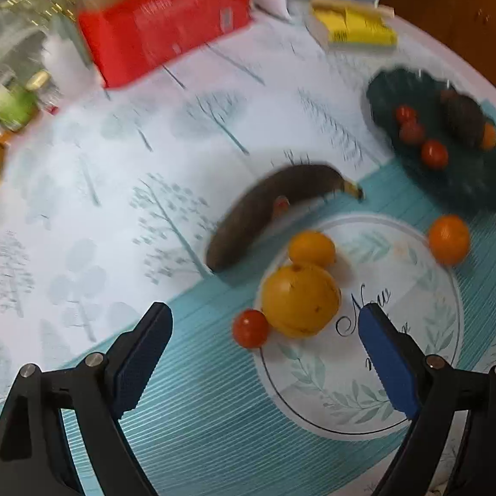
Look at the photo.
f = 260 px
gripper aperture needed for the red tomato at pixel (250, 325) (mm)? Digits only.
26
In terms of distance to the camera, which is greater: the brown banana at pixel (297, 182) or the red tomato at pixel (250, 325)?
brown banana
